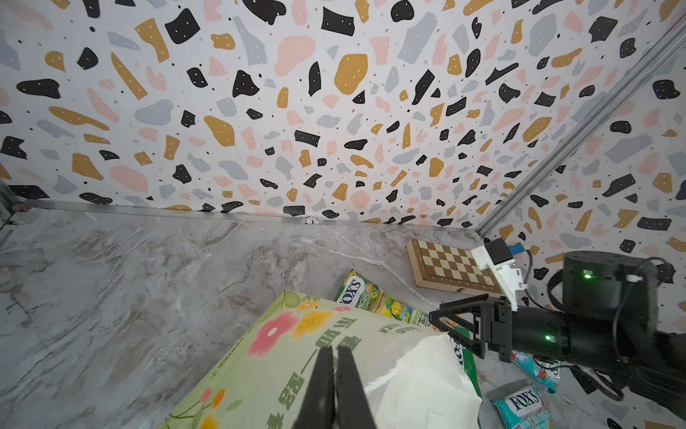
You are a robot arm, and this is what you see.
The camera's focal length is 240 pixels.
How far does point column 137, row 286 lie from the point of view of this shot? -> ~407 millimeters
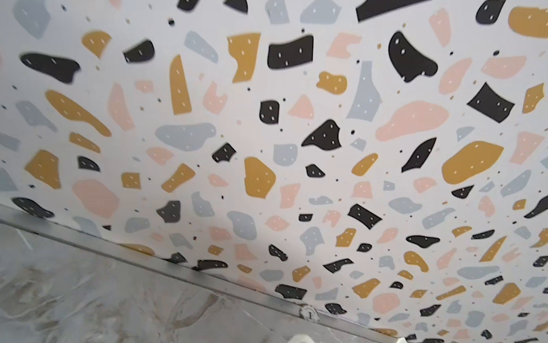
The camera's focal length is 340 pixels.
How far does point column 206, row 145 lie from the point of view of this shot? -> ~393 millimeters
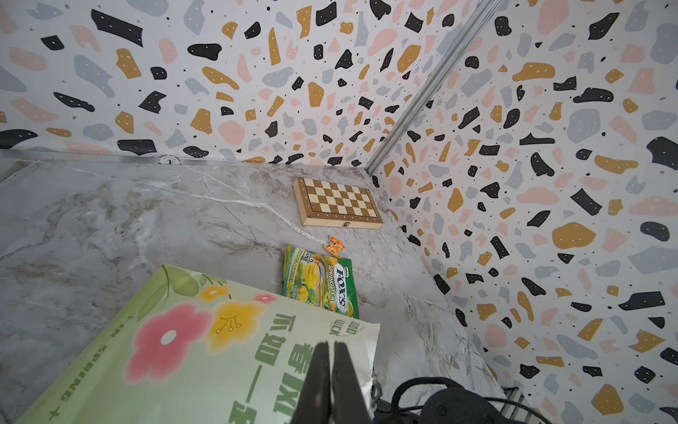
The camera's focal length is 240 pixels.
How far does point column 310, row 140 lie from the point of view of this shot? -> ~659 millimeters
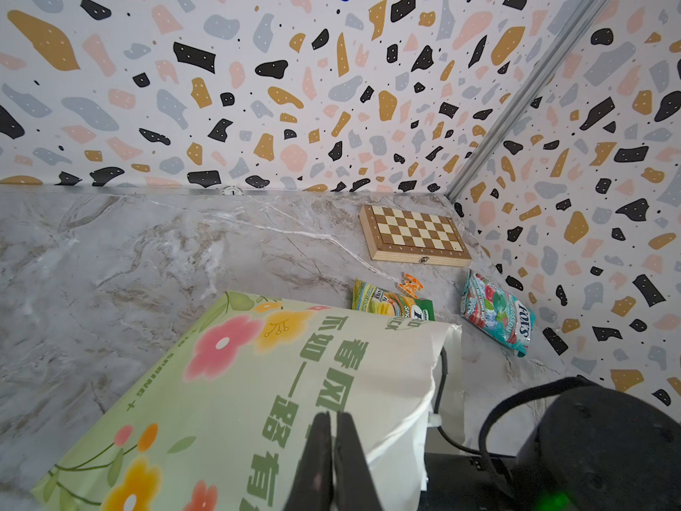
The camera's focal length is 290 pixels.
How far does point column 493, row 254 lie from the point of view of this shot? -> ~782 millimeters
